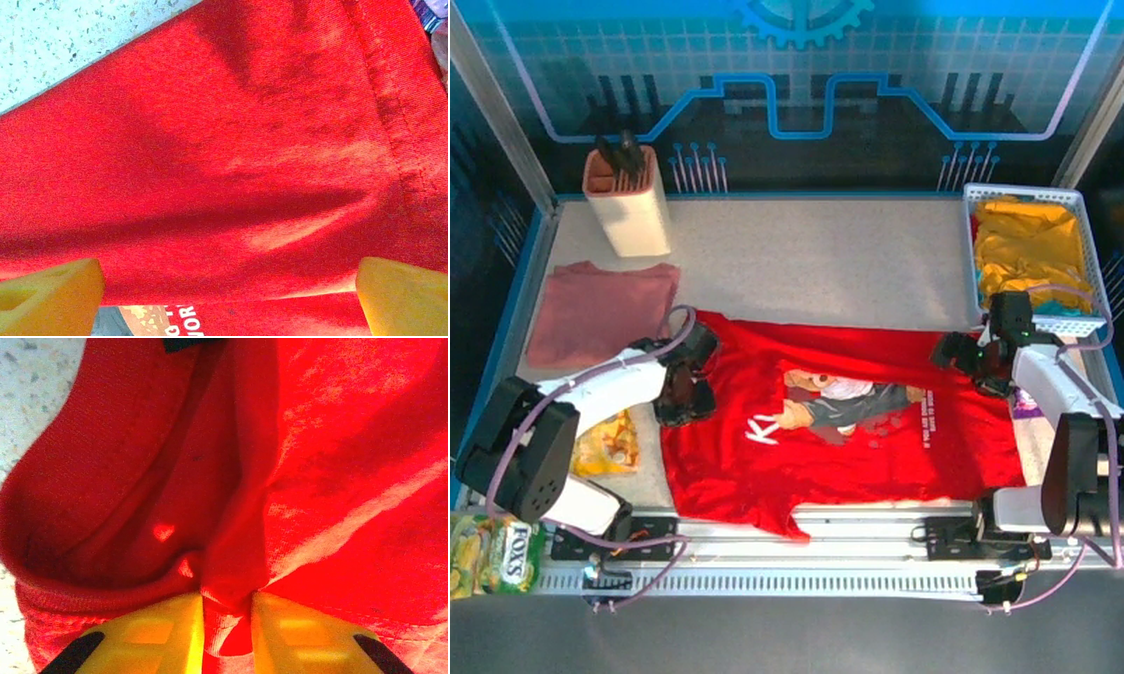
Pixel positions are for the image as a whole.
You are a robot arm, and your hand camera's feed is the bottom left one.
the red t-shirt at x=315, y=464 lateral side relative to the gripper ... right
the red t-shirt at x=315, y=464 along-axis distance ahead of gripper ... 7 mm
